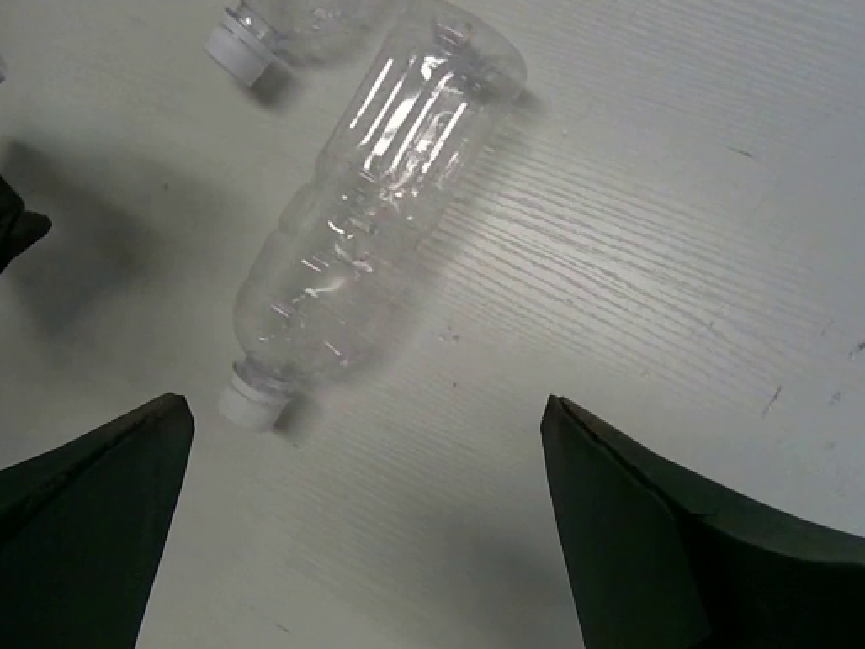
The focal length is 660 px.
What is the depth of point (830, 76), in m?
0.281
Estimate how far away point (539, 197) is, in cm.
31.5
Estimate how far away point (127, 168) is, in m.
0.382
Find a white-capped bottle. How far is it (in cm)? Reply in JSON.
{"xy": [320, 290], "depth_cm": 34.2}
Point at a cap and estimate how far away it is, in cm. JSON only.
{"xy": [249, 407], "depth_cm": 30.9}
